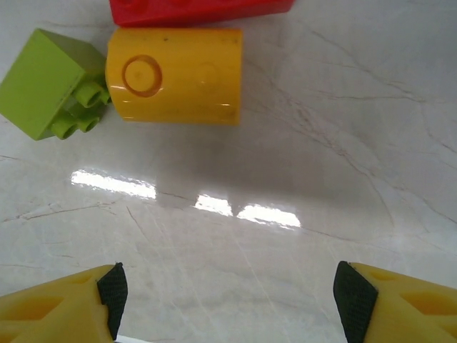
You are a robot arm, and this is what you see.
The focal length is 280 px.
quick one: does the green brick at <54, 94> move right or left to get to the red lego at <129, 12>?
A. right B. left
A
Quick check: if the gripper pushes 1 inch straight ahead, do the fingertips go beyond the red lego at <129, 12>?
A. No B. Yes
A
Along the horizontal axis, is the end effector right of the studded yellow block at <170, 75>?
A. No B. Yes
B
In the frame, which way do you look from the red lego at <129, 12> to find the studded yellow block at <170, 75>: down or up?
A. up B. down
B
Which direction on screen, down or up, brings the green brick at <54, 94> to the red lego at <129, 12>?
A. up B. down
A
Will moving the gripper forward by 2 inches undershoot the studded yellow block at <170, 75> at the fingertips?
A. Yes B. No
B
